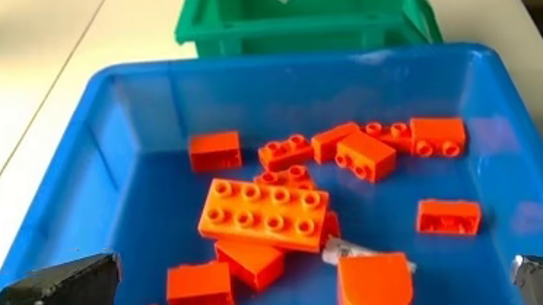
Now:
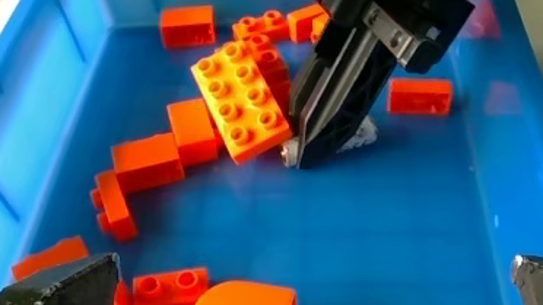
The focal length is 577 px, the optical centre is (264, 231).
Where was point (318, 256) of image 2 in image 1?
out of view
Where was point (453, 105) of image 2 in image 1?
[481, 225]
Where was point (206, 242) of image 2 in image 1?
out of view
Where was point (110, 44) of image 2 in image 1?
[139, 170]
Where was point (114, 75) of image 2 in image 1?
[146, 201]
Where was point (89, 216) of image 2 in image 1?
out of view
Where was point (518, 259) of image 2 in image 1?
on the gripper
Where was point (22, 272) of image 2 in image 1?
out of view
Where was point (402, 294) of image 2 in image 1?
out of view
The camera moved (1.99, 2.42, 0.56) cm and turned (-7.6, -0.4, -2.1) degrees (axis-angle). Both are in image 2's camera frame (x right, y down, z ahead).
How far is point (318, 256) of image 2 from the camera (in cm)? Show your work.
In image 1: out of view, so can't triangulate
Estimated depth ≈ 23.8 cm
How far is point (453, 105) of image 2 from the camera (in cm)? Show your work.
In image 1: (481, 225)
Lens distortion: small
Corrected for the turn = (481, 225) rotated by (7.6, 0.4, 2.1) degrees = (489, 156)
Parallax in y = 156 - 105 = 51 px
Pixels from centre = 156 - 231 = -75 px
Depth = (focal length · move down - pixels from centre · move ahead) / parallax = (577 · 2.42 - (-75) · 0.56) / 51 = (1396.34 - (-42)) / 51 = 1438.34 / 51 = 28.2 cm
